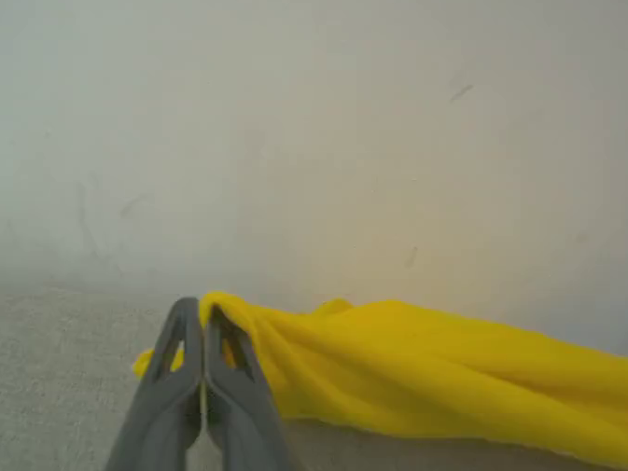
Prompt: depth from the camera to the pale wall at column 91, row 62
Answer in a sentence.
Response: The z-distance from the camera to the pale wall at column 91, row 62 is 29.0 cm.

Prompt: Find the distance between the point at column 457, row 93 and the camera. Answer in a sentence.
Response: Looking through the camera, the point at column 457, row 93 is about 32.8 cm away.

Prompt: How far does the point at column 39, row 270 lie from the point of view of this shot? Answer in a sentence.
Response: The photo places the point at column 39, row 270 at a depth of 38.0 cm.

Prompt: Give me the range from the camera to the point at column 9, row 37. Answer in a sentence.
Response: The point at column 9, row 37 lies at roughly 27.4 cm from the camera.

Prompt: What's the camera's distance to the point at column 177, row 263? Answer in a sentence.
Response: Measured from the camera, the point at column 177, row 263 is 38.9 cm away.

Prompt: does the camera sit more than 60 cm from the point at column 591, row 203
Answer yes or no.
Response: no

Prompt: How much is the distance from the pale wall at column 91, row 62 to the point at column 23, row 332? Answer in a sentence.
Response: The real-world distance between the pale wall at column 91, row 62 and the point at column 23, row 332 is approximately 18.5 cm.

